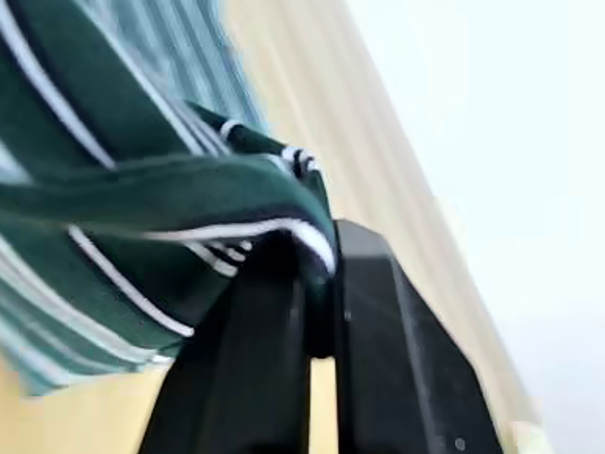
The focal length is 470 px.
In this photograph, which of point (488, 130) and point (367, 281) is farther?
point (488, 130)

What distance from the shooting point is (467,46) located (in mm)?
685

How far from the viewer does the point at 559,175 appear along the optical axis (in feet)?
2.222

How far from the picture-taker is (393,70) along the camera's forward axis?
723 millimetres

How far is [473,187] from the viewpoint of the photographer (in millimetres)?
722

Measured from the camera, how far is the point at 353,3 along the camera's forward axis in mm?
722

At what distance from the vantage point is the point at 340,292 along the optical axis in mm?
72

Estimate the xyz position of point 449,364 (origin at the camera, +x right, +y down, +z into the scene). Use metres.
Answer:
(0.019, 0.018, 0.066)

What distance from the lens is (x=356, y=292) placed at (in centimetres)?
7.1

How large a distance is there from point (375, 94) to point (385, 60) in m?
0.066

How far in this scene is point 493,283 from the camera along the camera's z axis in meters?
0.736

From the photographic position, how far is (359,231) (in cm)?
8.2

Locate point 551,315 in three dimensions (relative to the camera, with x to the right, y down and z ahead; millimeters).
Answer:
(352, 125, 711)

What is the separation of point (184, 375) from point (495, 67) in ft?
2.364

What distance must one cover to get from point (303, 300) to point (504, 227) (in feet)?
2.328

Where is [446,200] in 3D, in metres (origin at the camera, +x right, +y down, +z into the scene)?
(0.219, -0.042, 0.737)

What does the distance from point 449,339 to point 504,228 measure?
0.704 metres

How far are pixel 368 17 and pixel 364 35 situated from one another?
0.084 ft

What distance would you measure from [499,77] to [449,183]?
6.49 inches
